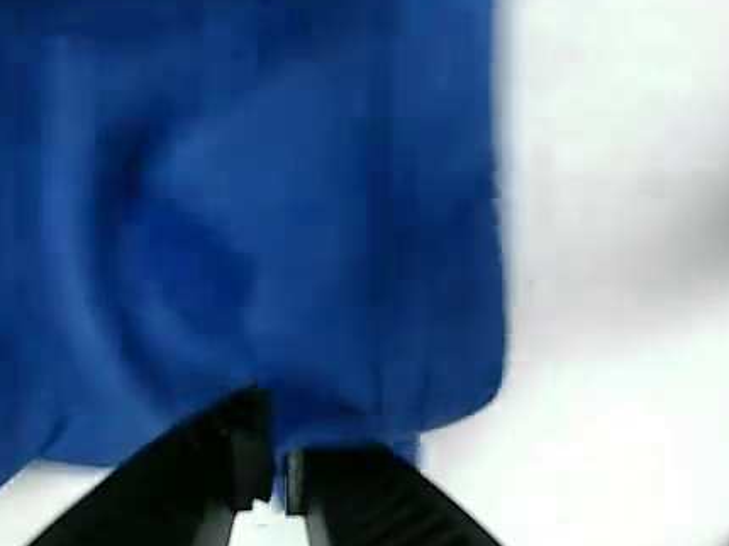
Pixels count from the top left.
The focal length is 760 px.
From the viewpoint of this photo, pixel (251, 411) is 0.129 metres away.
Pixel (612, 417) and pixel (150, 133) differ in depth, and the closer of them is pixel (150, 133).
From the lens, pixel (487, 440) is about 0.197 metres away.
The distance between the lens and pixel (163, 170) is 0.139 metres.
